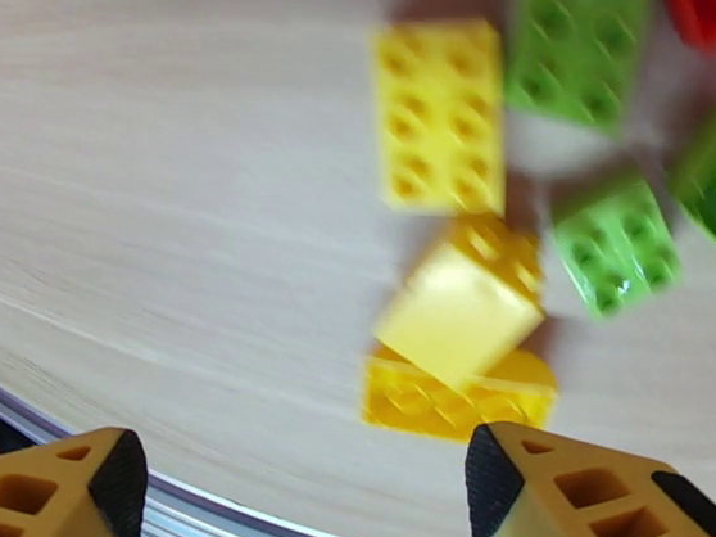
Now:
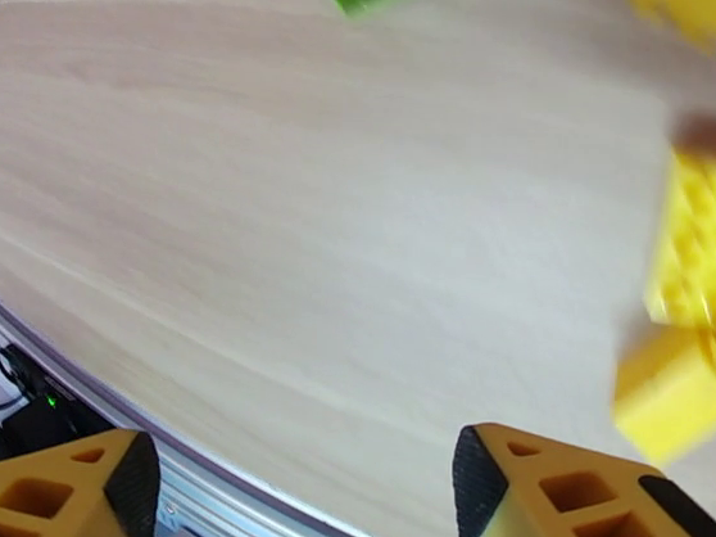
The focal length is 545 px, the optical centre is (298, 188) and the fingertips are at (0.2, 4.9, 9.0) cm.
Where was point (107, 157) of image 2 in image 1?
out of view
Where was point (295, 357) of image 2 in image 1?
[110, 317]
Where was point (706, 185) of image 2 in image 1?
[410, 50]
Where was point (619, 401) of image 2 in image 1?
[381, 313]
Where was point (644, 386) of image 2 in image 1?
[398, 290]
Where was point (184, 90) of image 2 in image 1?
out of view
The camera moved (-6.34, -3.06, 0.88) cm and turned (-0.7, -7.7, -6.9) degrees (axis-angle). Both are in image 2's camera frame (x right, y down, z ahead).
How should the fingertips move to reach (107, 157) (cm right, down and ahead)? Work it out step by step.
In image 1: out of view, so can't triangulate
Depth ≈ 27.7 cm
Right of the camera ≈ -10.2 cm
Down from the camera ≈ -1.6 cm
Offset = (right, down, depth) - fingertips = (-10.2, -1.6, 27.7) - (0.2, 4.9, 9.0) = (-10.4, -6.5, 18.7) cm
Between the fingers? no
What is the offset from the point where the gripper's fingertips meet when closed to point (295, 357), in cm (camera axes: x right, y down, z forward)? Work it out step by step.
In image 1: (110, 317)
Lens distortion: too large to triangulate
Depth ≈ 24.7 cm
Right of the camera ≈ -0.1 cm
Down from the camera ≈ 8.0 cm
Offset = (right, down, depth) - fingertips = (-0.1, 8.0, 24.7) - (0.2, 4.9, 9.0) = (-0.3, 3.1, 15.7) cm
Between the fingers? no
